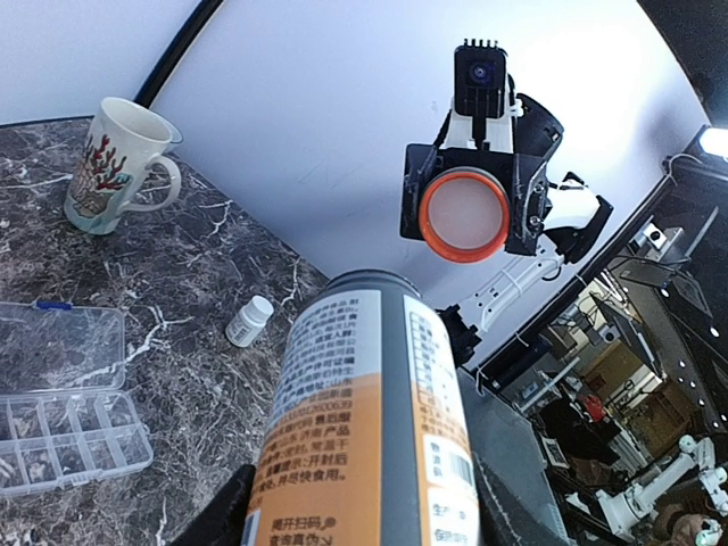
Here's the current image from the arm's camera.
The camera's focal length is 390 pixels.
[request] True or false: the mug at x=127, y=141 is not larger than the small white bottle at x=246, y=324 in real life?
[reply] False
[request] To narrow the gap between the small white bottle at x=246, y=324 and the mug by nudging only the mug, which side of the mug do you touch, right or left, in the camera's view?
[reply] Left
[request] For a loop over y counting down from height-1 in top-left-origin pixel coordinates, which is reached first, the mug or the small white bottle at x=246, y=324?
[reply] The small white bottle
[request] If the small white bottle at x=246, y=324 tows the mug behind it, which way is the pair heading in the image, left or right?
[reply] Right
